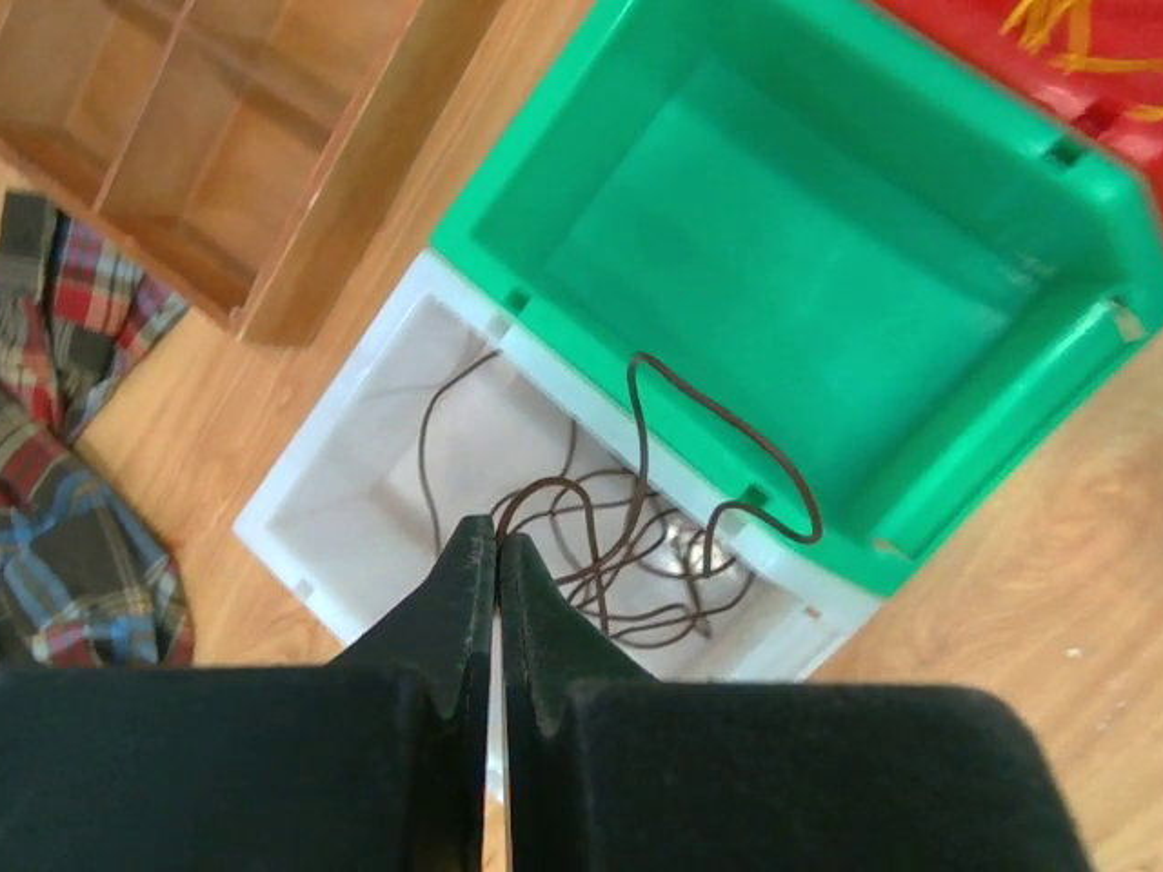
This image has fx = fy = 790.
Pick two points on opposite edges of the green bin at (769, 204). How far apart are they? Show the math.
Real size ≈ 18.0 cm
Opposite edges: (570, 43), (1049, 428)
Apparent size = sqrt((1049 - 570)^2 + (428 - 43)^2) = 615 px
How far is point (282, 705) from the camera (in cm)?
3.4
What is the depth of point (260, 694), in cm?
3.4
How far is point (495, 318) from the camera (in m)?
0.24
